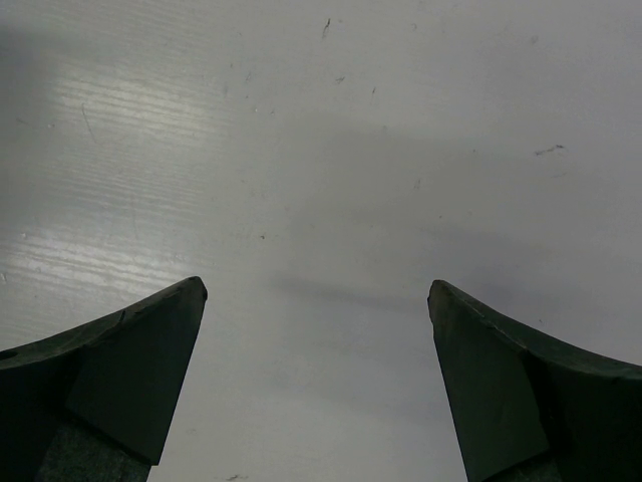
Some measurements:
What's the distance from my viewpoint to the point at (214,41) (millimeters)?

212 millimeters

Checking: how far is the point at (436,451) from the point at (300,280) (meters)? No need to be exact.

0.15 meters

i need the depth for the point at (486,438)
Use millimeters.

95 millimeters

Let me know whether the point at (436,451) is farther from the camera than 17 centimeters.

yes

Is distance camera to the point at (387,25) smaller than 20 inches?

yes

